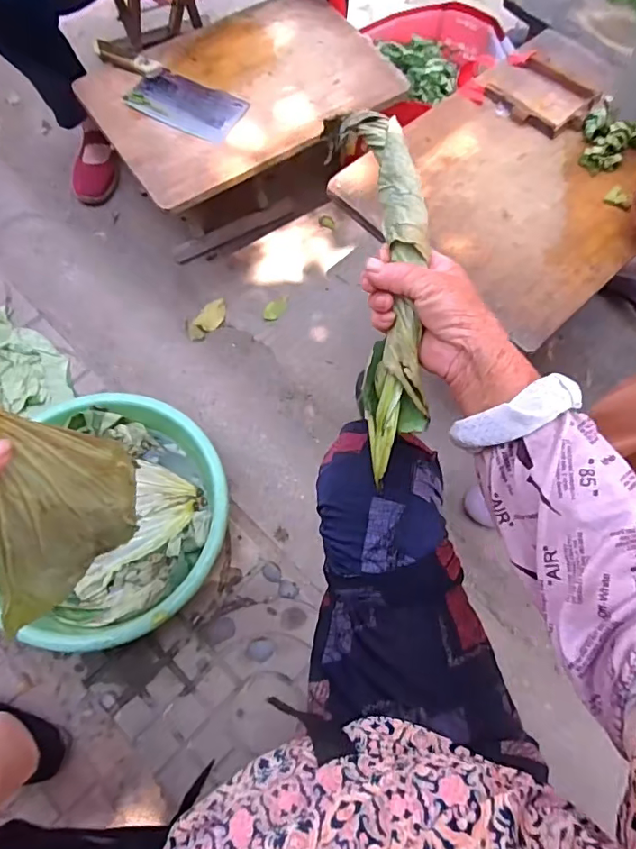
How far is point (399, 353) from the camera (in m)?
0.385
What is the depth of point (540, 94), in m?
0.688
